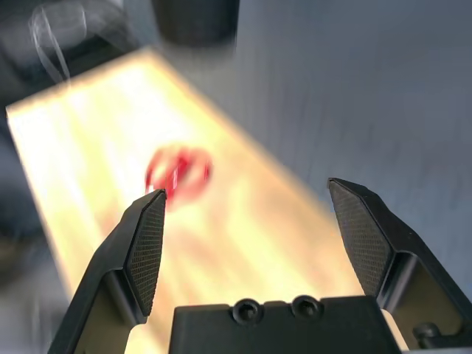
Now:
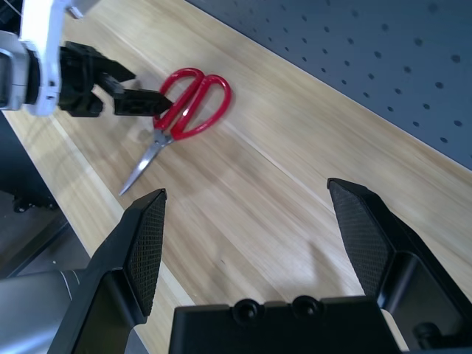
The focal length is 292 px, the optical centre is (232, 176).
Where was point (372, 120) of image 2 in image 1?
[314, 220]
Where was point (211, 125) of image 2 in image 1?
[191, 199]
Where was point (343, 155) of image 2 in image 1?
[290, 242]
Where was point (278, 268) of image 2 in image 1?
hidden
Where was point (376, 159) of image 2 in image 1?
[313, 250]
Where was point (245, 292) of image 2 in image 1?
hidden
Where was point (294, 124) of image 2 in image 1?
[257, 211]
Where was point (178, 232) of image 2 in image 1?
hidden
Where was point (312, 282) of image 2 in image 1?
hidden
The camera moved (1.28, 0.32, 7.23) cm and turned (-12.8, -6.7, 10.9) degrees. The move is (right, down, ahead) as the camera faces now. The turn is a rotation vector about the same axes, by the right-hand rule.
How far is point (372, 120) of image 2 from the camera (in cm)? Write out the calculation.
Match in image 1: (314, 220)
Lens distortion: small
Corrected for the turn = (314, 220) rotated by (12.8, 6.7, -10.9) degrees = (353, 135)
Disparity in x = 353 − 372 = -19 px
Pixels from centre = 353 − 232 = 121 px
Depth = (focal length × move right − pixels from centre × move ahead) ÷ disparity = (292 × 1.28 − 121 × 7.23) ÷ (-19) = (373.76 − 874.83) ÷ (-19) = -501.07 ÷ (-19) = 26.4 cm
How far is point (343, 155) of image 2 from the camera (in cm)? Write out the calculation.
Match in image 1: (290, 242)
Lens distortion: small
Corrected for the turn = (290, 242) rotated by (12.8, 6.7, -10.9) degrees = (330, 162)
Disparity in x = 330 − 343 = -13 px
Pixels from centre = 330 − 232 = 98 px
Depth = (focal length × move right − pixels from centre × move ahead) ÷ disparity = (292 × 1.28 − 98 × 7.23) ÷ (-13) = (373.76 − 708.54) ÷ (-13) = -334.78 ÷ (-13) = 25.8 cm
